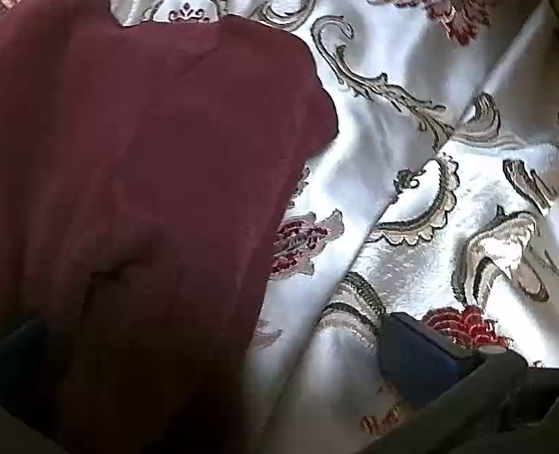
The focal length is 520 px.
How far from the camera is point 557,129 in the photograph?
0.268m

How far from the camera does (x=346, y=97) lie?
26.6cm

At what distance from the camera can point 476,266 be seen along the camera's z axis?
166mm

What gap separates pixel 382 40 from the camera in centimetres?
30.2

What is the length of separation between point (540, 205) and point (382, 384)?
0.347ft

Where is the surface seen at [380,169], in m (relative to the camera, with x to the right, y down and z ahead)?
(0.045, -0.025, 0.228)

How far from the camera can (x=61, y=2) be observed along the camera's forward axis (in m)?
0.243

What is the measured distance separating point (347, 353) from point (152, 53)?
0.164 metres

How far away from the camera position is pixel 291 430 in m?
0.136

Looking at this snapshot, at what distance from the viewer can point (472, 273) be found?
6.44 inches

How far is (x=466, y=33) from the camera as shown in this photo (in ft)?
1.013

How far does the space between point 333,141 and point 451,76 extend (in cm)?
11.3

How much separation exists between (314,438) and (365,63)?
0.735ft

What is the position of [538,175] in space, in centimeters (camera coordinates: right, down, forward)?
(11.0, -2.0, 19.9)

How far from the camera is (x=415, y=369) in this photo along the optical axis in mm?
111

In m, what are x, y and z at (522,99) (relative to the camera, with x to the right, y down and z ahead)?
(0.145, -0.072, 0.276)

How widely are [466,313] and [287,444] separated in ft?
0.215
